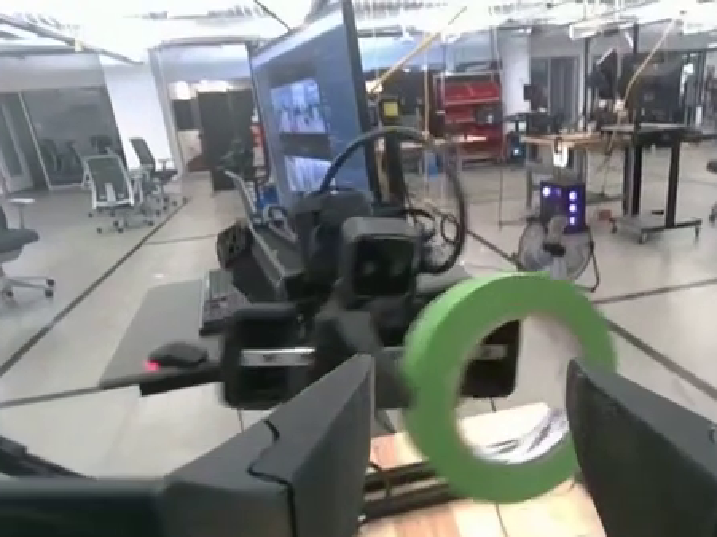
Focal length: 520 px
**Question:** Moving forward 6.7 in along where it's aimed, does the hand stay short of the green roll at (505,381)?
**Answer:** Yes

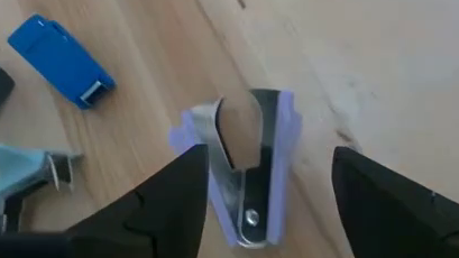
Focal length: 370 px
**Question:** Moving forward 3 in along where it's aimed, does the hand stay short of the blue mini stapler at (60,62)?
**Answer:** No

